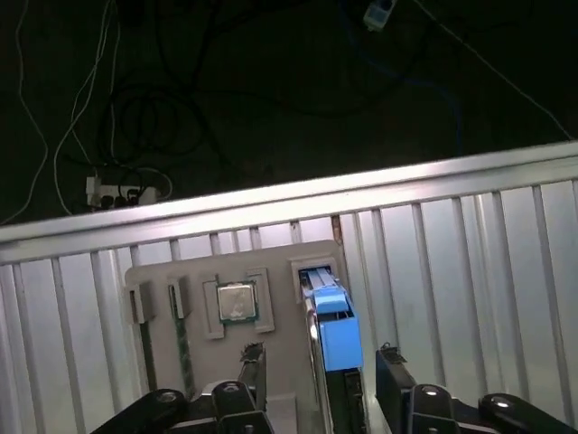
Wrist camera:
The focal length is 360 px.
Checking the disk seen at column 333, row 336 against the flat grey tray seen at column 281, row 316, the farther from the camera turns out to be the flat grey tray.
